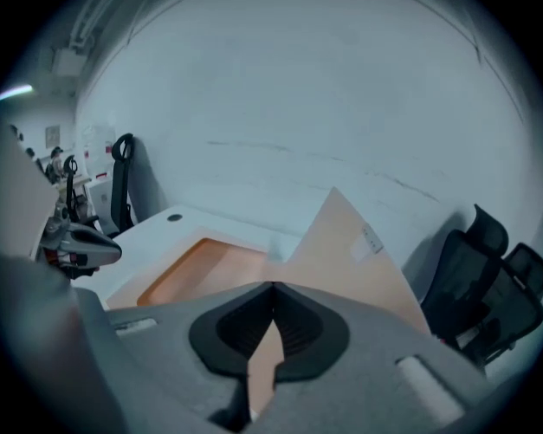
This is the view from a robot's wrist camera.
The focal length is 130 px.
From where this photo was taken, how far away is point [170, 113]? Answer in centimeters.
Roughly 42.4 centimeters.
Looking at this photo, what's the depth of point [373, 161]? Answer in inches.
The camera is 13.6 inches from point [373, 161].
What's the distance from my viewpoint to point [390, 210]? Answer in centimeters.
Depth: 38.8 centimeters.
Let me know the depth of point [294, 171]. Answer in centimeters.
Depth: 42.9 centimeters.
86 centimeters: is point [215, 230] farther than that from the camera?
No.
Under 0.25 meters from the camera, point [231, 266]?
No.
